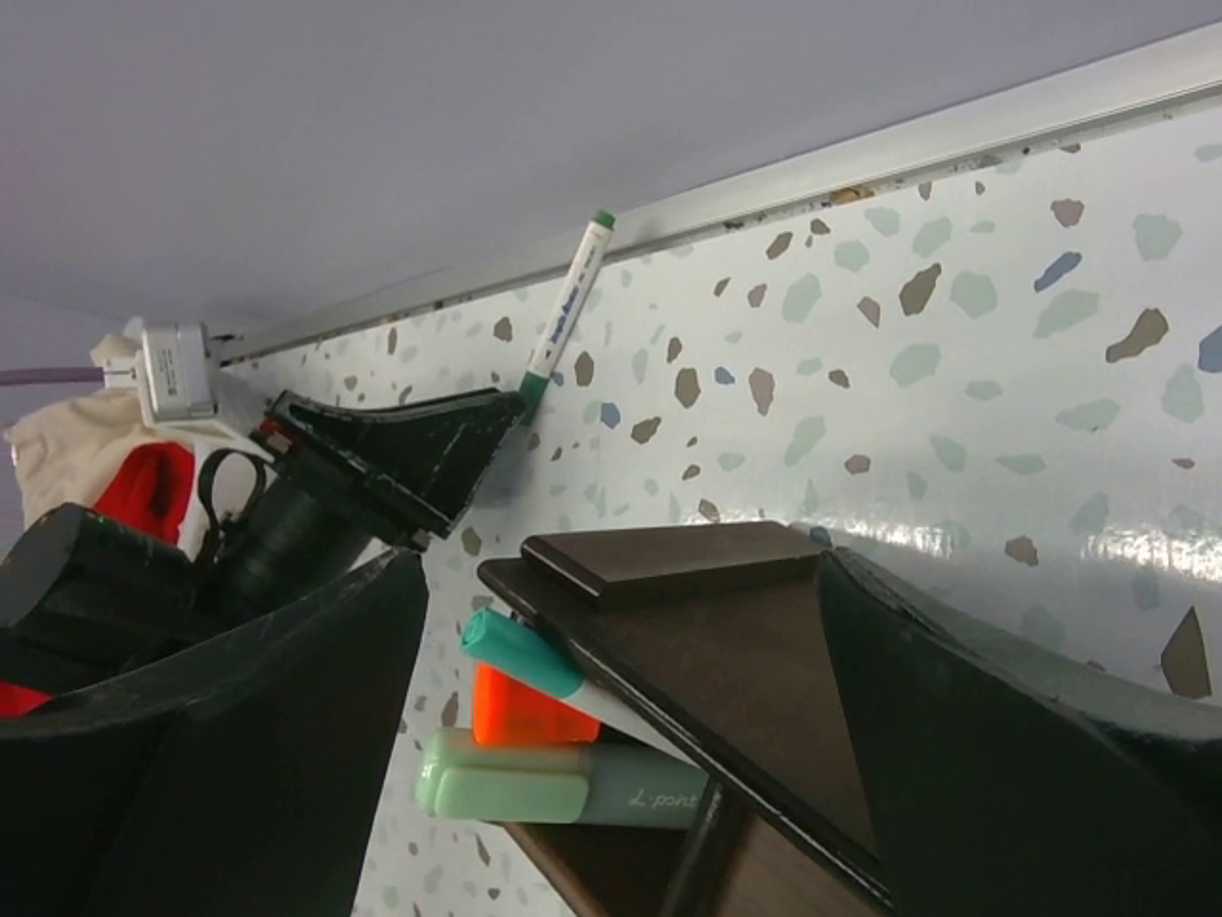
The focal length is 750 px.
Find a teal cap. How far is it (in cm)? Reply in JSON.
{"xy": [499, 640], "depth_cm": 17.8}
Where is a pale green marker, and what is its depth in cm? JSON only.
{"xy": [579, 281], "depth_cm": 39.7}
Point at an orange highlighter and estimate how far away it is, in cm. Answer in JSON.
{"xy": [516, 715], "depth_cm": 19.5}
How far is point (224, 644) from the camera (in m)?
0.093
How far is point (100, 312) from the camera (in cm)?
73.5
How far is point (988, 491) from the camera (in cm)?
25.7
